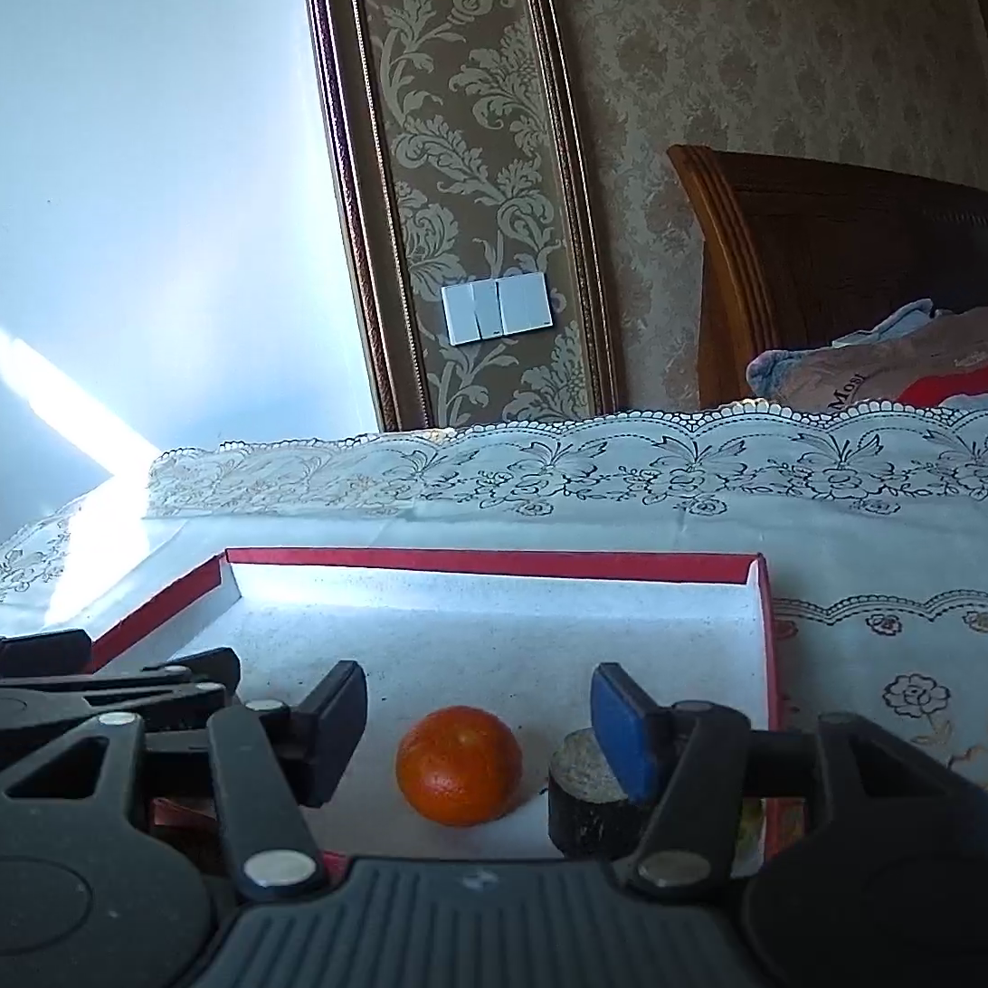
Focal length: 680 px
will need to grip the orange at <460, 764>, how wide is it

4.3 cm

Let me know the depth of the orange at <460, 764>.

21.0 cm

